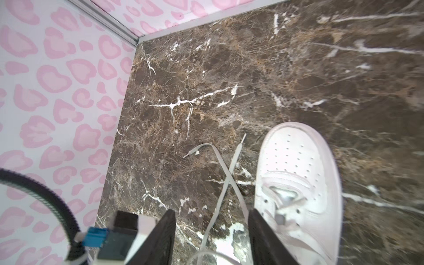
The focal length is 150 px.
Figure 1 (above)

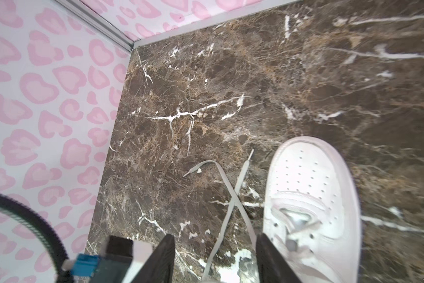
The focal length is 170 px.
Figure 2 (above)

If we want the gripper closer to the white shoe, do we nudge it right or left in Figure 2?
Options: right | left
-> right
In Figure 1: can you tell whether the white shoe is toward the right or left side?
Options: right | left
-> right
